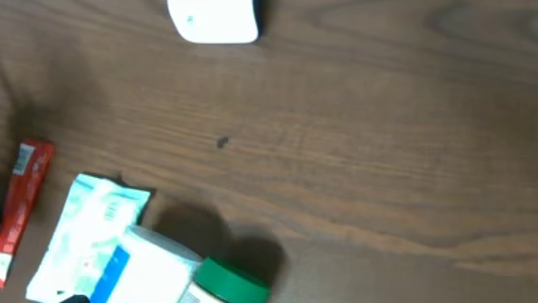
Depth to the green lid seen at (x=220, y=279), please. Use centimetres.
around 37.7 cm
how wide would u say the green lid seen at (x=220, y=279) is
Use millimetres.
around 28 mm
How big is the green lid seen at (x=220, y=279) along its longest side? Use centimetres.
around 6.5 cm
